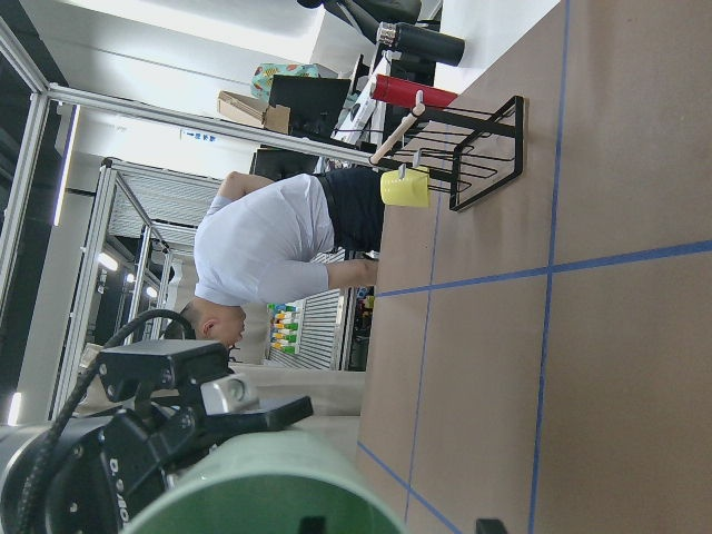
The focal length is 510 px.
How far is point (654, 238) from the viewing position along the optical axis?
1.690ft

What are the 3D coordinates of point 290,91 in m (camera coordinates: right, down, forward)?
(-0.276, -0.733, 2.169)

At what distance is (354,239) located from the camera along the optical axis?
1698mm

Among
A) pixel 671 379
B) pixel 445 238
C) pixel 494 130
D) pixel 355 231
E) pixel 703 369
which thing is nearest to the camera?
pixel 703 369

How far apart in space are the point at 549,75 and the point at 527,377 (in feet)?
1.425

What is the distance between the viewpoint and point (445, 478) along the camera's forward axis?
2.862 feet

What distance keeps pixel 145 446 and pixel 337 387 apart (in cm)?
157.9

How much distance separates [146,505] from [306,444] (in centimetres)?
12.5

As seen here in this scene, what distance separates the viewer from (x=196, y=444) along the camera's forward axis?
0.252m

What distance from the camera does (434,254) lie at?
106.9cm

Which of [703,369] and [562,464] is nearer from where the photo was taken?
[703,369]

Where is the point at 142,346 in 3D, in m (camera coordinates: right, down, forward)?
(-0.132, 0.050, 0.318)

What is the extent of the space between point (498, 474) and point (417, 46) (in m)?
1.062

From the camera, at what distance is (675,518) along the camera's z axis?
0.445 metres

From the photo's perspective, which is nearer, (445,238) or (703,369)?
(703,369)

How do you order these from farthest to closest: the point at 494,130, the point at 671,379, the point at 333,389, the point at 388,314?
the point at 333,389
the point at 388,314
the point at 494,130
the point at 671,379

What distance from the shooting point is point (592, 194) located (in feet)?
2.020

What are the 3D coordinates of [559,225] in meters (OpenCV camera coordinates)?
(0.265, -0.052, 0.670)

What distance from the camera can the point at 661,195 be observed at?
51.5cm

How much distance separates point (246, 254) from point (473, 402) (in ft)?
2.973

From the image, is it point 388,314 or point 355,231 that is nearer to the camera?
point 388,314

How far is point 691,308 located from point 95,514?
0.491 m

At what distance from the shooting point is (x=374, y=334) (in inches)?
54.96
